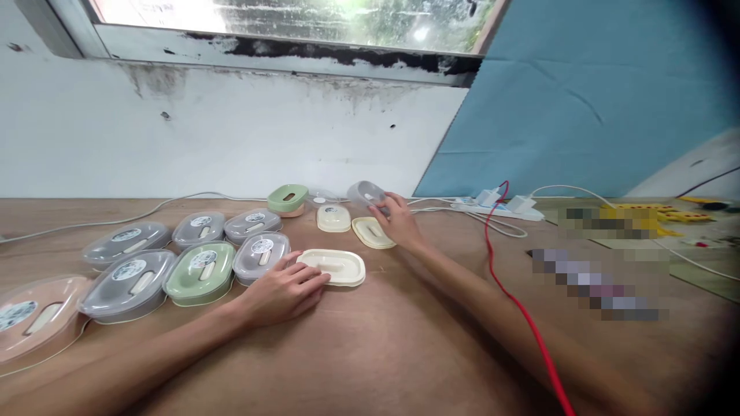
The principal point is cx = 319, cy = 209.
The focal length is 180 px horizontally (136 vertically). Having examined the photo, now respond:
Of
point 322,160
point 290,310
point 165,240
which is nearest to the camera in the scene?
point 290,310

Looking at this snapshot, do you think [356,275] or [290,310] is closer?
[290,310]

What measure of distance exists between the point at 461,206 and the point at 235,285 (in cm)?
71.3

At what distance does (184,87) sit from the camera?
0.405 metres

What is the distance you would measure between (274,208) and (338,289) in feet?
0.947

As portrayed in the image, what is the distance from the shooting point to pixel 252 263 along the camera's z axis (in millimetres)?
351

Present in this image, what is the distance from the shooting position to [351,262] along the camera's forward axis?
0.364m

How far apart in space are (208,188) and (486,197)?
2.908ft

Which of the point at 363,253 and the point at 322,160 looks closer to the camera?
the point at 363,253

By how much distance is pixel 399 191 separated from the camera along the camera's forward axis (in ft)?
2.198

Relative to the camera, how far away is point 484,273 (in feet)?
1.240

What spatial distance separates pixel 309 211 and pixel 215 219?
25.1 cm

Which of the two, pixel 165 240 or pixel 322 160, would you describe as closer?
pixel 165 240

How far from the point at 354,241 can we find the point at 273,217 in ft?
0.716

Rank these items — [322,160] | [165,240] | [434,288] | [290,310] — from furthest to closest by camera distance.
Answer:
[322,160] → [165,240] → [434,288] → [290,310]

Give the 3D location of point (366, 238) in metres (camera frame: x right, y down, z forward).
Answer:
(0.115, 0.095, 0.444)

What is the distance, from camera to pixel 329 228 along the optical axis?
475 mm

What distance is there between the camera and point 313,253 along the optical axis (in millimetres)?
373

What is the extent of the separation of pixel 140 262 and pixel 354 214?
54.6 centimetres

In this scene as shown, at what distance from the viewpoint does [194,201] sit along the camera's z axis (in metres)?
0.596

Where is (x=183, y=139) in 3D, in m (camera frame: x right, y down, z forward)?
(-0.355, -0.239, 0.477)

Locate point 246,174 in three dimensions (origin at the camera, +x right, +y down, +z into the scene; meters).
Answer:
(-0.223, -0.138, 0.561)

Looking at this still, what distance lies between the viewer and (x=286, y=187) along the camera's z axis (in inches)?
20.91
